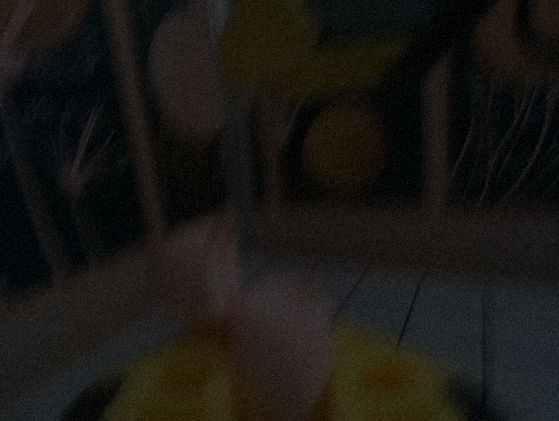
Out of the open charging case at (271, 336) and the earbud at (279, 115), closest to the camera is the open charging case.
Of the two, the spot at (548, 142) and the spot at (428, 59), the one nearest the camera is the spot at (428, 59).
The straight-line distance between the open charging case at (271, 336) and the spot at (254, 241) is 83.7 cm.
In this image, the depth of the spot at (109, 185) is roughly 58.5 cm.
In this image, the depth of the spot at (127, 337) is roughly 55.8 cm.
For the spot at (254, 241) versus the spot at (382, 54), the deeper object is the spot at (254, 241).
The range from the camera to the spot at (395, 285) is 63.4 cm.
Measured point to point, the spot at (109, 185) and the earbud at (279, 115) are 52.8 cm apart.
